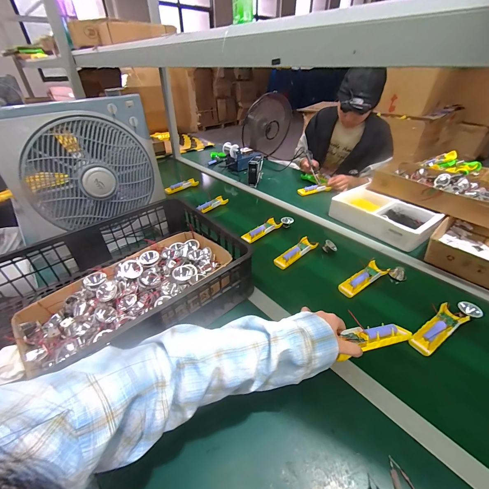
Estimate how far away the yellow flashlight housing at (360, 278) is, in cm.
67.2
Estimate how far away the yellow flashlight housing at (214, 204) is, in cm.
103.7
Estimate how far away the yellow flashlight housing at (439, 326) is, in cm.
54.6
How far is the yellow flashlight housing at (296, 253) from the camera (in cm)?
76.8
